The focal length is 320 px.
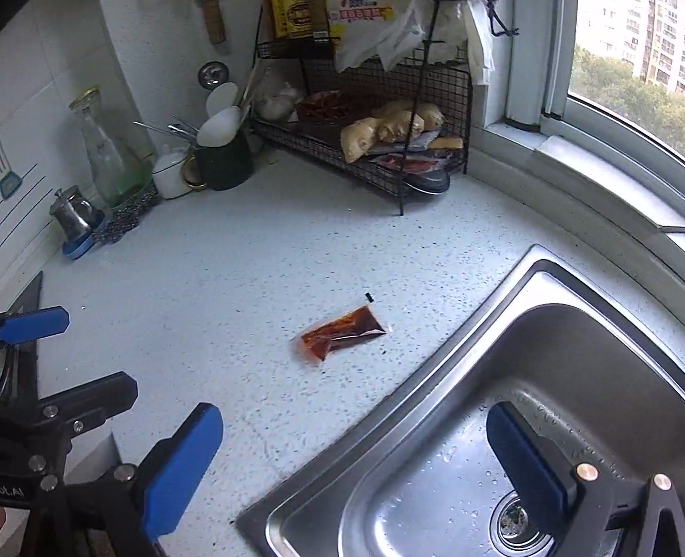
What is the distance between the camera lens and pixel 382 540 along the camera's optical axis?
0.28 m

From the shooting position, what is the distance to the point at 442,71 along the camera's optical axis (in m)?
0.33

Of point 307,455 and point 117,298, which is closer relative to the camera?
point 307,455

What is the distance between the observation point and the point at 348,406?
0.754 feet

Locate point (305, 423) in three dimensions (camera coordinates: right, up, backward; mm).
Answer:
(-30, -112, -224)

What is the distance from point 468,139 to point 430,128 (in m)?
0.06

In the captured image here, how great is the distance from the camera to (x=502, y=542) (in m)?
0.26

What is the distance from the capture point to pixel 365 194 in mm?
408

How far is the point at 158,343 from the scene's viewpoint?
29.6 cm

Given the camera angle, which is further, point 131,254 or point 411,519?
point 131,254

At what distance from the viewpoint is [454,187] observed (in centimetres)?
40.0

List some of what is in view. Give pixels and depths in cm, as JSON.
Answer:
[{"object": "steel sink", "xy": [586, 353], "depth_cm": 27.4}]

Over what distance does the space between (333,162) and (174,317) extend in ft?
0.95

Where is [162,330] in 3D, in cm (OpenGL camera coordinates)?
(-20.3, -5.3, -30.6)

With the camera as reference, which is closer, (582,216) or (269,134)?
(582,216)

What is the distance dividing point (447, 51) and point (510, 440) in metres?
0.35

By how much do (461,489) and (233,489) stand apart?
0.29 meters

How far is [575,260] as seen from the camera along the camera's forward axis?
0.970 ft
